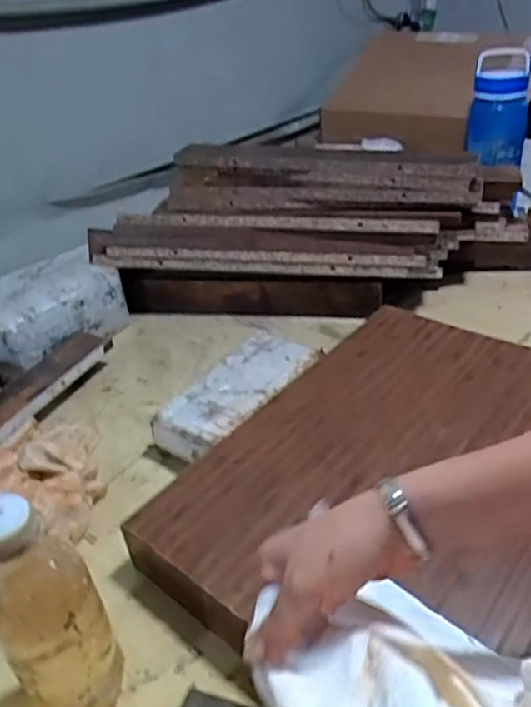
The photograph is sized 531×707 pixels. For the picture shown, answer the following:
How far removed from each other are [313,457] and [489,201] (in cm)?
60.8

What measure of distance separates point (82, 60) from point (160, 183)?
37.0 cm

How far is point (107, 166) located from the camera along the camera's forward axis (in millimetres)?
1802

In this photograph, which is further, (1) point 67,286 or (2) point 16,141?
(2) point 16,141

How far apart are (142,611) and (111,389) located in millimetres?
386

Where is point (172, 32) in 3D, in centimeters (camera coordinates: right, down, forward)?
(-21.1, -73.2, 146.9)

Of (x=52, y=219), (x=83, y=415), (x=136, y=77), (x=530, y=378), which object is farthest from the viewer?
(x=136, y=77)

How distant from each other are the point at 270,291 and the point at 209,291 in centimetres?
10.3

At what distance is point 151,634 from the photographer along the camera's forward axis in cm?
53.9

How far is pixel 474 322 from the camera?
38.25 inches

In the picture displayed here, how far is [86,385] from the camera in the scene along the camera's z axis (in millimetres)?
898

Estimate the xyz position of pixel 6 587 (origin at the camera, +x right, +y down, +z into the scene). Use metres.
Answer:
(-0.164, 0.148, 0.396)

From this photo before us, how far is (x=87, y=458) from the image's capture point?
0.734 m

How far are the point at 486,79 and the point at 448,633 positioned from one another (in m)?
1.106

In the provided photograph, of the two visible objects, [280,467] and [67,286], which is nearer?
[280,467]

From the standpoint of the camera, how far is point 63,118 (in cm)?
162.9

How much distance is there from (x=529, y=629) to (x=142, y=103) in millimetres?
1560

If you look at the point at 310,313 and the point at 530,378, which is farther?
the point at 310,313

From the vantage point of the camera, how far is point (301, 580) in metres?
0.350

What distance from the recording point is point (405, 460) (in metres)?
0.603

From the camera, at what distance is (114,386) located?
2.916ft

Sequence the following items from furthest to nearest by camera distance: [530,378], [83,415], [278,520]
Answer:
[83,415] > [530,378] > [278,520]

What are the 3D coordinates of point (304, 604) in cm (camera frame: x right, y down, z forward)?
(2.2, 14.2, 35.4)
